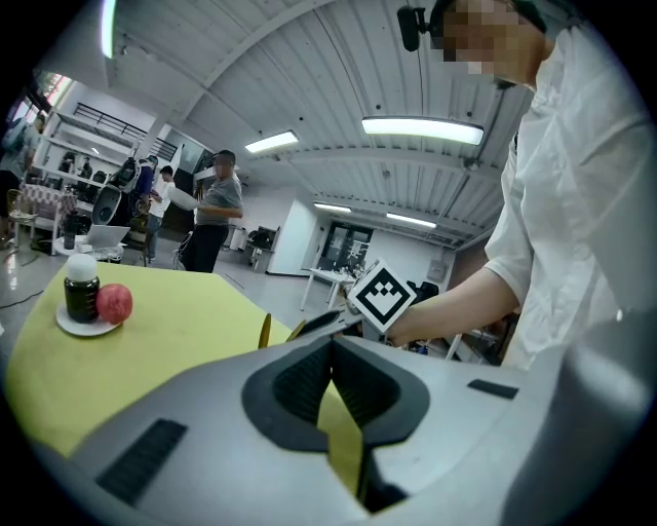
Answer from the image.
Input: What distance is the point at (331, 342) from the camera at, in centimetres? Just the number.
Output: 10.0
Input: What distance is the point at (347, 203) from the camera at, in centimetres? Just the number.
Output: 350.7
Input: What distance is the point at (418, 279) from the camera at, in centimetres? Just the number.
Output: 367.7
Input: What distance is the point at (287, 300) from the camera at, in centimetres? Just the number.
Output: 258.2
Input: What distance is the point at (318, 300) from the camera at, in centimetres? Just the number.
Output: 312.3
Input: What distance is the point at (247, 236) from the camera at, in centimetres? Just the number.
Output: 367.7
